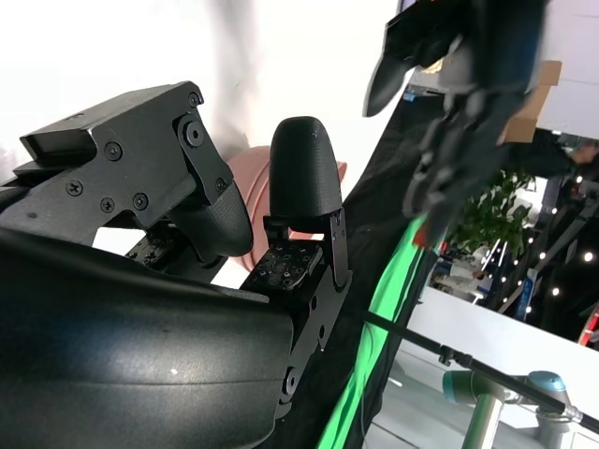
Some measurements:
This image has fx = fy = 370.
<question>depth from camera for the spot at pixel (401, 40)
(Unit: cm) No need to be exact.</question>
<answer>25 centimeters</answer>
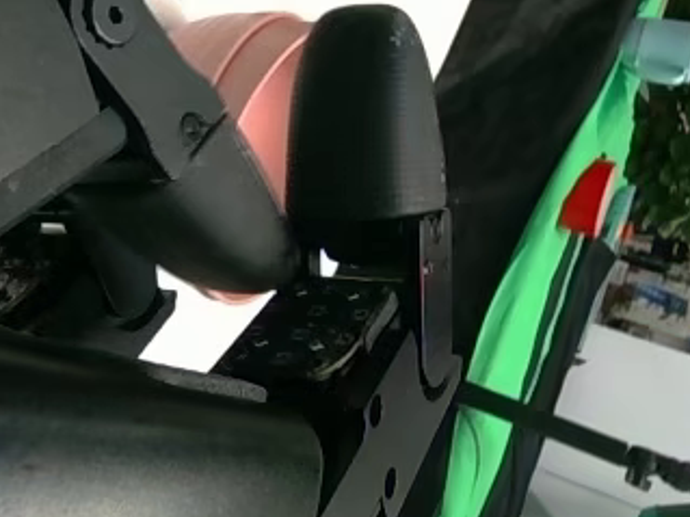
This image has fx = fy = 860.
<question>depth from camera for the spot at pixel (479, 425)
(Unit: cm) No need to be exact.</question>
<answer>104 centimeters</answer>
